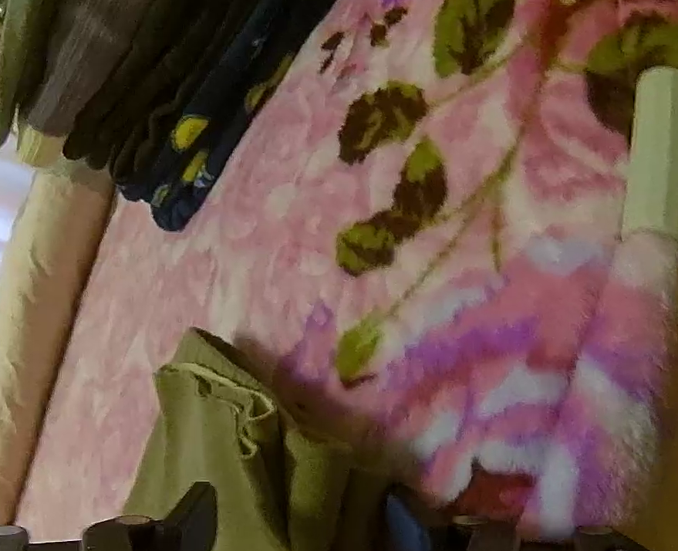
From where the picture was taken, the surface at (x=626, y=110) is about 5.3 in away.
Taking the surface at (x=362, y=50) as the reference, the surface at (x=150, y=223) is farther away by 10.0 in.
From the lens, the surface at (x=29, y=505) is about 23.7 in away.
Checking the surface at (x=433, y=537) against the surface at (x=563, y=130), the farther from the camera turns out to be the surface at (x=563, y=130).
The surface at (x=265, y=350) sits 9.7 in from the camera.
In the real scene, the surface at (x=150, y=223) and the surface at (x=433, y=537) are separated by 19.3 in, point to point.
